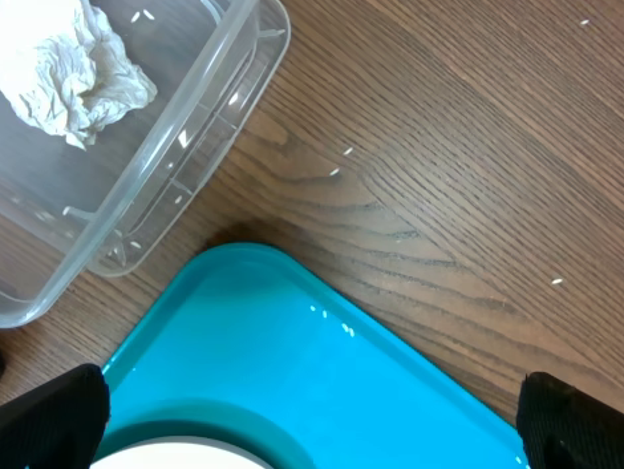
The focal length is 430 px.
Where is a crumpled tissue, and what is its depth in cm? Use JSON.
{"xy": [63, 69], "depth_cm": 21.0}
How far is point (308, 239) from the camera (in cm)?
27.1
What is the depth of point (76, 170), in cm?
25.7
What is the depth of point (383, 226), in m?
0.27
